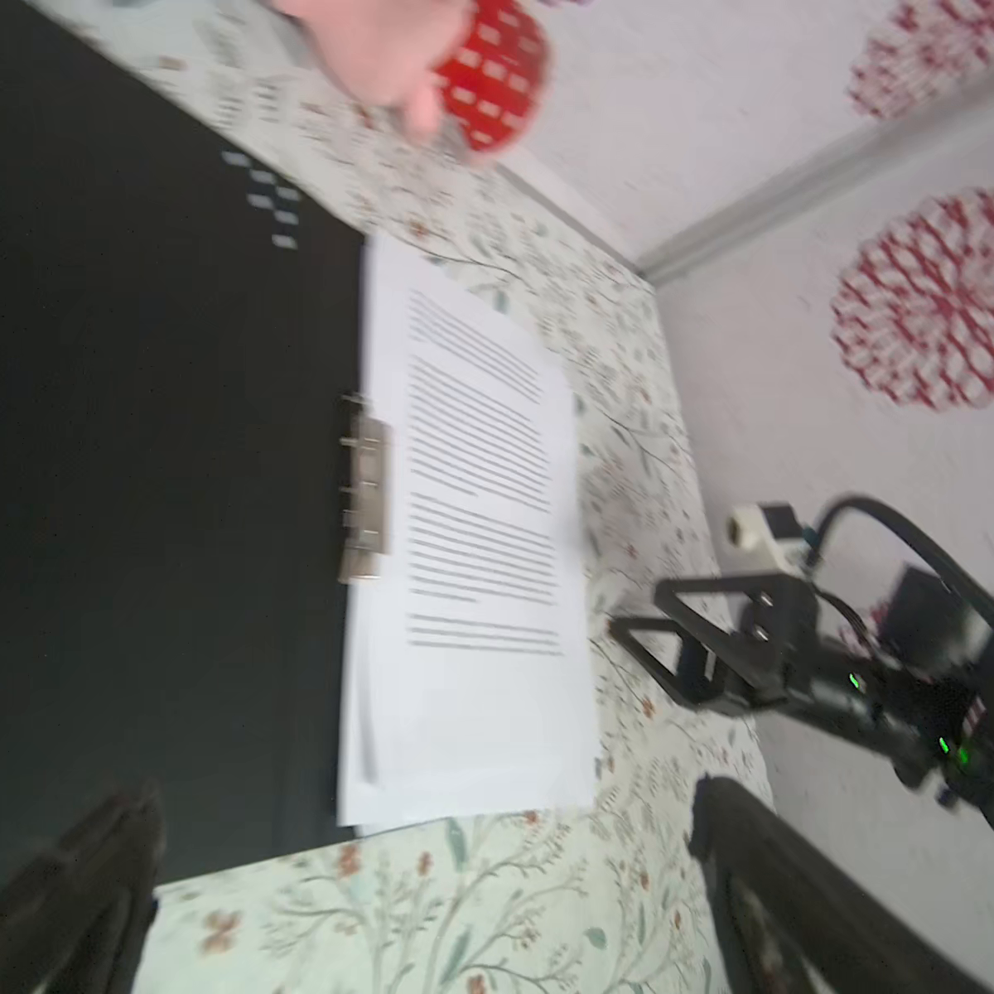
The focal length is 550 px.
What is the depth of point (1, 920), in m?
0.064
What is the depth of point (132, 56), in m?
0.259
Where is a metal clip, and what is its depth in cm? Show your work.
Location: (370, 432)
Opposite edges: (362, 578), (365, 408)
Span in pixels = √((365 − 362)² + (578 − 408)²) = 170 px
True span ≈ 8.9 cm
Distance from the camera = focal length × true span ÷ span in pixels = 550 × 8.9 ÷ 170 = 28.8 cm
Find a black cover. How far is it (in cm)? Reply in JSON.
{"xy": [22, 367], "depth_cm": 19.7}
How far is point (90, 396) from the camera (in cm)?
21.1
